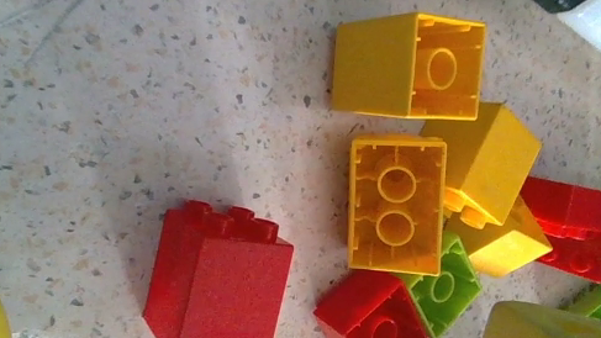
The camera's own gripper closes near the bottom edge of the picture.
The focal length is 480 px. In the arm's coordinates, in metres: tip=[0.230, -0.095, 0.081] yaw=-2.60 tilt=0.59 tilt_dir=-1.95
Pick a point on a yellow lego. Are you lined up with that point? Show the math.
Yellow lego: pixel (412, 64)
Spot straight below the gripper: (141, 227)
Offset right in the picture: about 0.071 m
Offset up in the picture: about 0.052 m
Picture right, in the arm's axes = (cos(yaw), sin(yaw)) = (cos(-2.60), sin(-2.60)) = (-0.857, -0.516)
Picture up, in the arm's axes = (-sin(yaw), cos(yaw)) = (0.516, -0.857)
Move = offset right * picture right + offset up * picture up = 0.071 * (-0.857, -0.516) + 0.052 * (0.516, -0.857) = (-0.034, -0.081) m
New position = tip + move = (0.230, -0.095) + (-0.034, -0.081) = (0.196, -0.176) m
Length of the move = sqrt((-0.034)^2 + (-0.081)^2) = 0.088 m
Lined up (within 0.02 m)? 0.088 >= 0.02, so no
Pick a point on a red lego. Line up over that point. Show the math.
Red lego: pixel (222, 264)
Spot straight below the gripper: (141, 227)
Offset right in the picture: about 0.014 m
Offset up in the picture: about -0.004 m
Picture right, in the arm's axes = (cos(yaw), sin(yaw)) = (cos(-2.60), sin(-2.60)) = (-0.857, -0.516)
Picture up, in the arm's axes = (-sin(yaw), cos(yaw)) = (0.516, -0.857)
Move = offset right * picture right + offset up * picture up = 0.014 * (-0.857, -0.516) + (-0.004) * (0.516, -0.857) = (-0.014, -0.004) m
New position = tip + move = (0.230, -0.095) + (-0.014, -0.004) = (0.216, -0.099) m
Length of the move = sqrt((-0.014)^2 + (-0.004)^2) = 0.015 m
Already lined up (within 0.02 m)? 0.015 < 0.02, so yes
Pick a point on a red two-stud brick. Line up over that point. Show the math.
Red two-stud brick: pixel (568, 210)
Spot straight below the gripper: (141, 227)
Offset right in the picture: about 0.181 m
Offset up in the picture: about -0.008 m, after correcting for the viewing angle (in raw pixels, the point is above the landing spot)
Picture right, in the arm's axes = (cos(yaw), sin(yaw)) = (cos(-2.60), sin(-2.60)) = (-0.857, -0.516)
Picture up, in the arm's axes = (-sin(yaw), cos(yaw)) = (0.516, -0.857)
Move = offset right * picture right + offset up * picture up = 0.181 * (-0.857, -0.516) + (-0.008) * (0.516, -0.857) = (-0.159, -0.087) m
New position = tip + move = (0.230, -0.095) + (-0.159, -0.087) = (0.071, -0.182) m
Length of the move = sqrt((-0.159)^2 + (-0.087)^2) = 0.181 m
Already lined up (within 0.02 m)? 0.181 >= 0.02, so no
